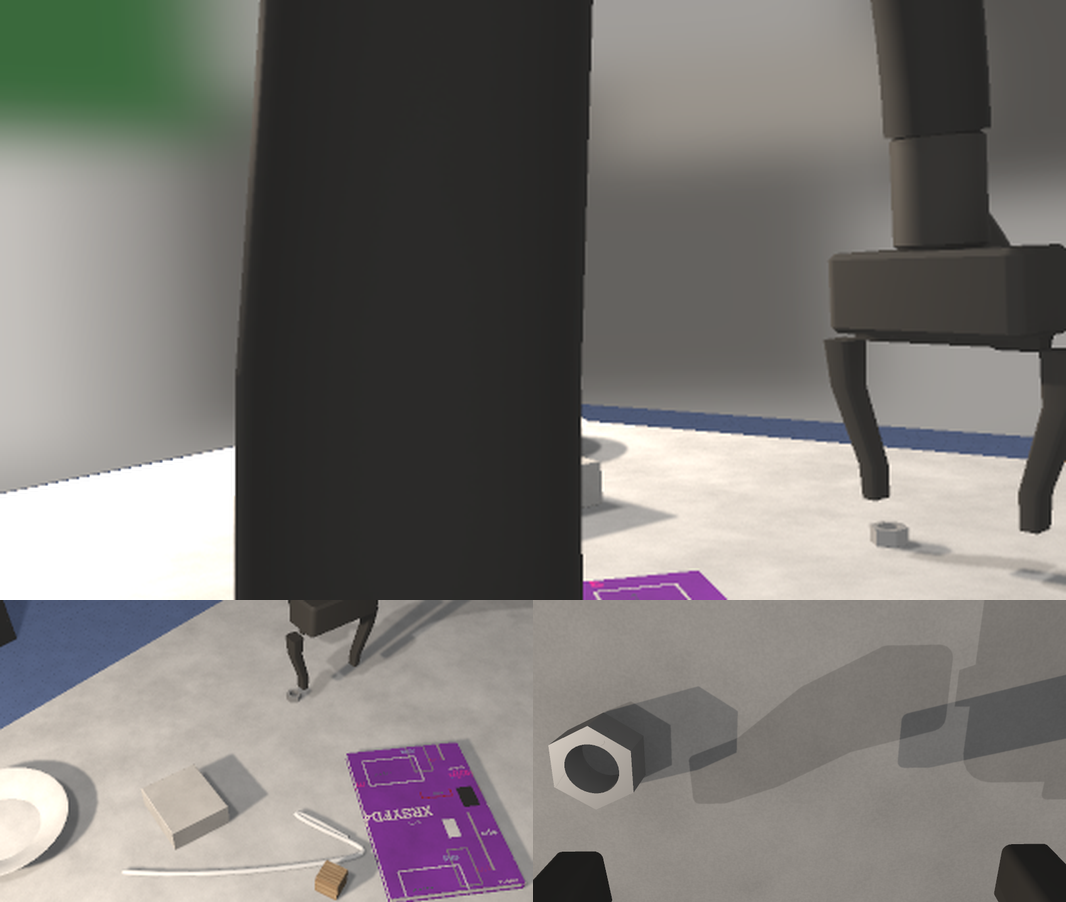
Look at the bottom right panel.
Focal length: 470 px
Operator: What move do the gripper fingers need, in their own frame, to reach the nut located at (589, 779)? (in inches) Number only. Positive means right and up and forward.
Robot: -2.1, 0.4, 1.0
